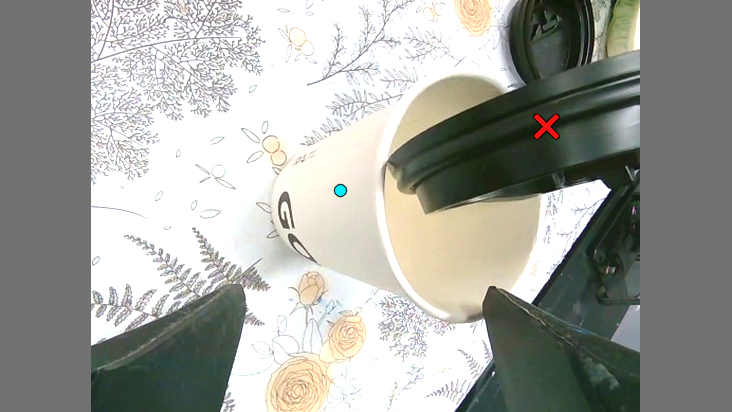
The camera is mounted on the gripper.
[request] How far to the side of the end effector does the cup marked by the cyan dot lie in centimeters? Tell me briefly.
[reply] 0.8 centimeters to the left.
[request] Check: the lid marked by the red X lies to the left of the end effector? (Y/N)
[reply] N
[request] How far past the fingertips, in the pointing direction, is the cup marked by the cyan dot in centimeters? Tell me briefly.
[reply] The cup marked by the cyan dot: 2.2 centimeters.
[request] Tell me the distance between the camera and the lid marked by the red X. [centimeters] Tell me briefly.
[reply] Somewhere near 8.8 centimeters.
